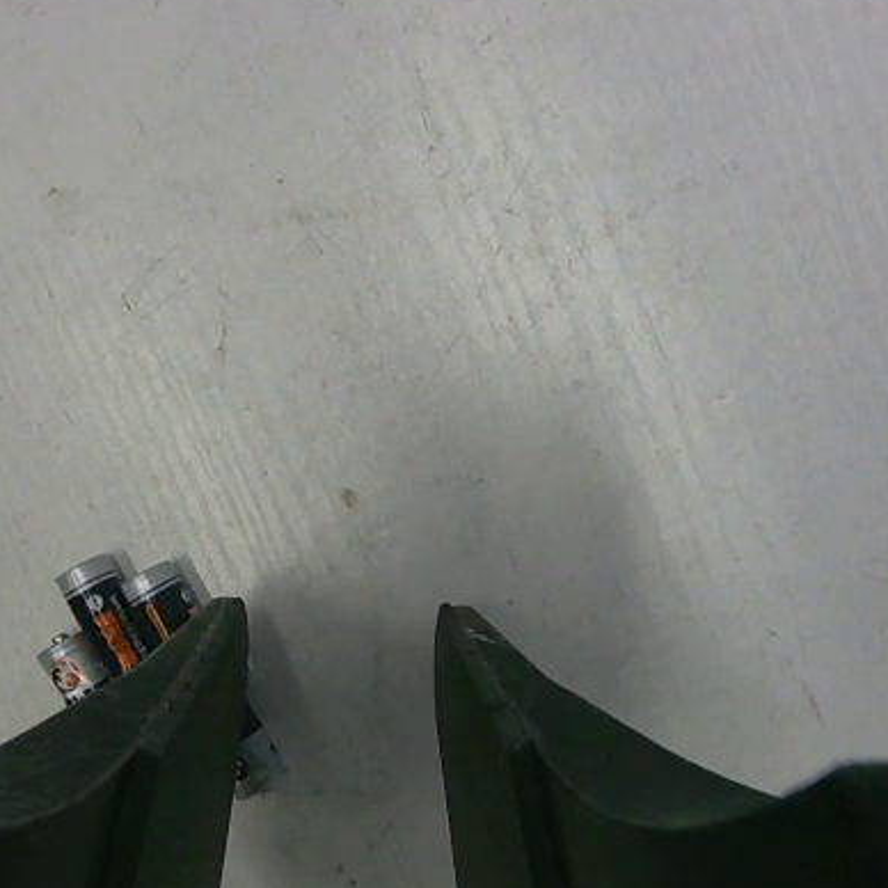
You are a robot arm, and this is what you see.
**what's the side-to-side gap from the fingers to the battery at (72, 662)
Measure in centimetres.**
left by 4.5 centimetres

